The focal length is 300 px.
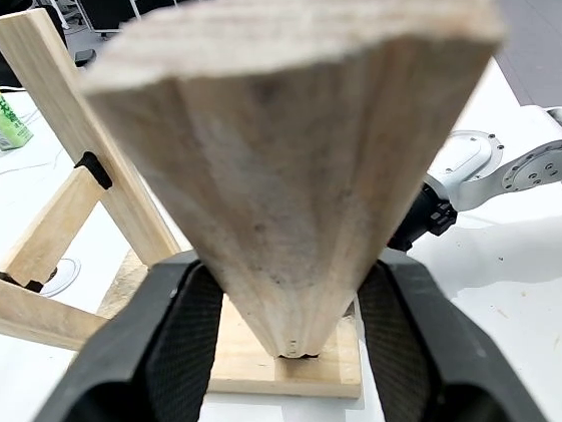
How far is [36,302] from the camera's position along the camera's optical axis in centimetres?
14.9

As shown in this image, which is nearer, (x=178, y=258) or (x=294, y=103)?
(x=294, y=103)

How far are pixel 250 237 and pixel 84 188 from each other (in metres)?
0.182

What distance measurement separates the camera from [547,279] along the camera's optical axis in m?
0.267

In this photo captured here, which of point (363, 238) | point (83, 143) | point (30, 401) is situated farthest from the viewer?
point (30, 401)

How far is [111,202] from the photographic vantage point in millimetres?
228

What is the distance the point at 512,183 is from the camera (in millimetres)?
244

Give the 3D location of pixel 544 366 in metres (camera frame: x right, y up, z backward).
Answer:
(0.198, -0.116, -0.215)

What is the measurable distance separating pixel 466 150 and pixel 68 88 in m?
0.279

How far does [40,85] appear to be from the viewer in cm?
18.0

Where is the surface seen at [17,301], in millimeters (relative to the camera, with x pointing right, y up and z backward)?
(-123, -42, -141)

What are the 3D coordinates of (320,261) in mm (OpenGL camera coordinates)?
(9, -11, -66)

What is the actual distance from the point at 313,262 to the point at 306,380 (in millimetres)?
181

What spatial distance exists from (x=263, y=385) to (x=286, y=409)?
0.081ft

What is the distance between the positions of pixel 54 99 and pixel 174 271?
0.578ft

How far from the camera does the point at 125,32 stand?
46mm

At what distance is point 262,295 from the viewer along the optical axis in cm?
8.1

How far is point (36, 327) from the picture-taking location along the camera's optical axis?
14.8 cm

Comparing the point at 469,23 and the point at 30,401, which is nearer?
the point at 469,23

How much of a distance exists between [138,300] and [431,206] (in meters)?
0.238

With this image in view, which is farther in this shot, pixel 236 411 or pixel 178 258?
pixel 236 411

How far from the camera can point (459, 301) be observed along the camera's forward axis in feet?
0.860

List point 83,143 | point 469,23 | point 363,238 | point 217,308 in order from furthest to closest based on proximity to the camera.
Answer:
point 83,143, point 217,308, point 363,238, point 469,23
